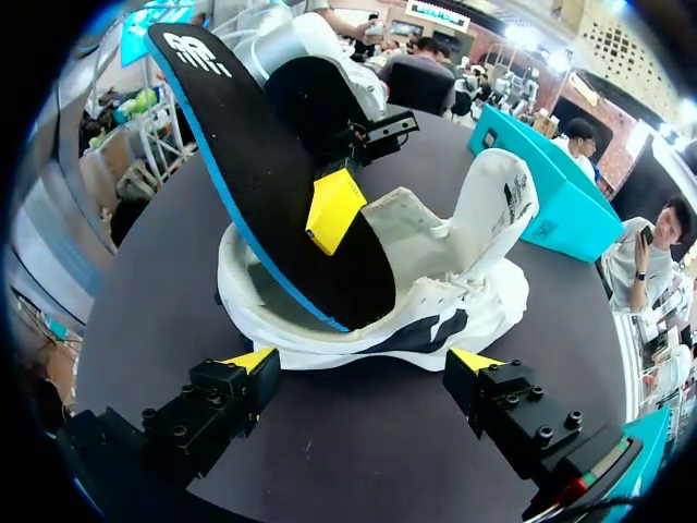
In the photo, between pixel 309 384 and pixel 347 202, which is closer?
pixel 347 202

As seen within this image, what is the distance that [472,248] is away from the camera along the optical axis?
0.470 feet

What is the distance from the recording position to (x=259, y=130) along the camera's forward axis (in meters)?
0.086

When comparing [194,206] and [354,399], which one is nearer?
[354,399]

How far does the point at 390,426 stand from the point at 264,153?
211 mm

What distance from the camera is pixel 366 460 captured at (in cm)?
14.1

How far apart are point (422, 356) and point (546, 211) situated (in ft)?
0.990

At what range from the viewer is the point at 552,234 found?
305mm

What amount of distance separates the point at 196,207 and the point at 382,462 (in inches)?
14.98

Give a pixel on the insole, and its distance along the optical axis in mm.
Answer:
[271, 185], 86 mm

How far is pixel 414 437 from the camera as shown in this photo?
0.156 meters

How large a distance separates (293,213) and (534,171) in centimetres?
39.5

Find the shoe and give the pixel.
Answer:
[459,289]

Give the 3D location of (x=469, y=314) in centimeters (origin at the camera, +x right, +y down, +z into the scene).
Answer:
(8.4, 3.6, 16.5)

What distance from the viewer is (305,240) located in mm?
100

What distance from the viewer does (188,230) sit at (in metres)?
0.238

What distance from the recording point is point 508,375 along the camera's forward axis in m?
0.064

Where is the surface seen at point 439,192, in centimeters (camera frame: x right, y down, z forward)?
(12.7, -12.7, 35.6)

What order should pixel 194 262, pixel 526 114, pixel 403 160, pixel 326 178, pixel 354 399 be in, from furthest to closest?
pixel 526 114 > pixel 403 160 > pixel 194 262 > pixel 354 399 > pixel 326 178
